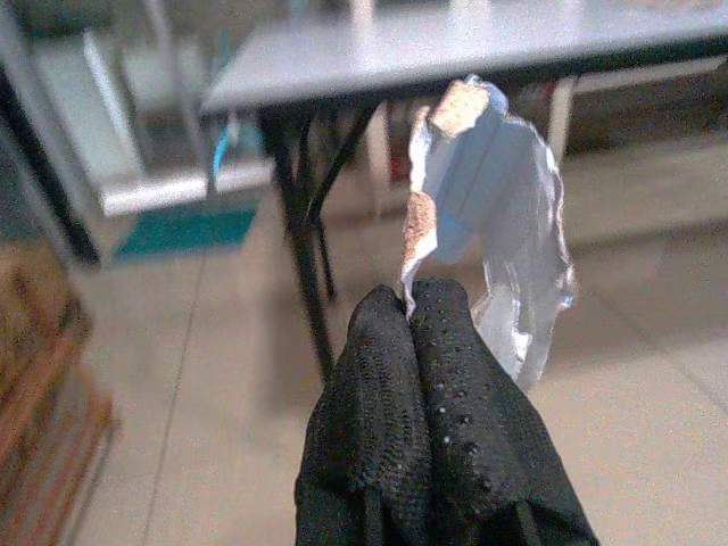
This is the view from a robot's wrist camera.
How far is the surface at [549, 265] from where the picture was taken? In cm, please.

11.8

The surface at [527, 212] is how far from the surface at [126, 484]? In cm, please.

100.8

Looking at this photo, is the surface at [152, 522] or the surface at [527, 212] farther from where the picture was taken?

surface at [152, 522]

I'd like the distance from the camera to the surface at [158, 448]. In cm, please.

94.4

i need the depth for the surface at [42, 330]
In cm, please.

83.3

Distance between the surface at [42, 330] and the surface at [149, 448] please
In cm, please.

31.5

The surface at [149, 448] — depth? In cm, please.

94.6

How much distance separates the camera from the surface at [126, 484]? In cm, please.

88.6

